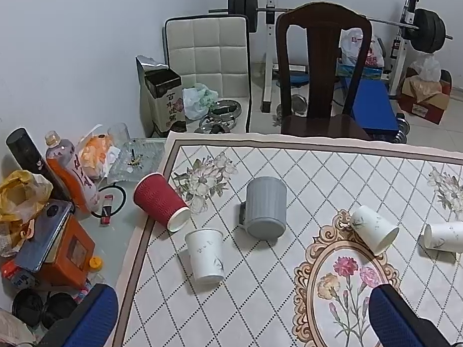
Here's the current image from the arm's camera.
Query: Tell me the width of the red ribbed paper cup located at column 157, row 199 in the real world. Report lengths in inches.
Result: 2.9 in
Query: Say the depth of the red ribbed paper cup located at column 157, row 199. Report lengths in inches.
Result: 24.0 in
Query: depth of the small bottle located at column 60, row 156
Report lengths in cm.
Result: 54.8 cm
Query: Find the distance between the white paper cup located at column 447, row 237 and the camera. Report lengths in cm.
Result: 52.8 cm
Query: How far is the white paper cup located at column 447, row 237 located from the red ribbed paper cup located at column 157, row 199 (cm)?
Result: 61.2 cm
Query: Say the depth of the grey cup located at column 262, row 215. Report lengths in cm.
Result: 56.4 cm
